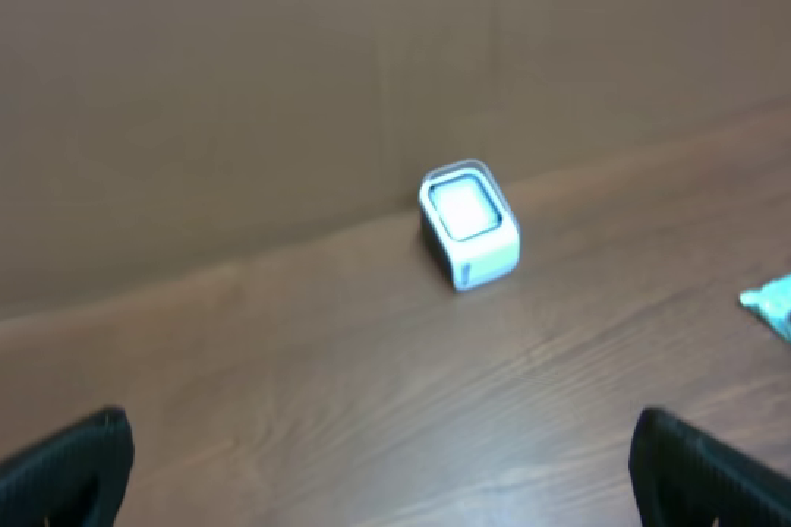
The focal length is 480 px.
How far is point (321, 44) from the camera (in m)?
0.502
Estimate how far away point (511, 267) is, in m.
0.584
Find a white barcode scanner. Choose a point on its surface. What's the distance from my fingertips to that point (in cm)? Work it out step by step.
Where the fingertips would meet: at (368, 433), depth ≈ 9.5 cm
White barcode scanner: at (469, 221), depth ≈ 56.2 cm
Forward = object depth − fingertip depth = 56.2 − 9.5 = 46.7 cm
Right of the fingertips ≈ 11.4 cm
Down from the fingertips ≈ -8.5 cm
Total distance = √(forward² + right² + down²) = √(46.7² + 11.4² + (-8.5)²) = 48.8 cm
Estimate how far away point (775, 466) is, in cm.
42.1
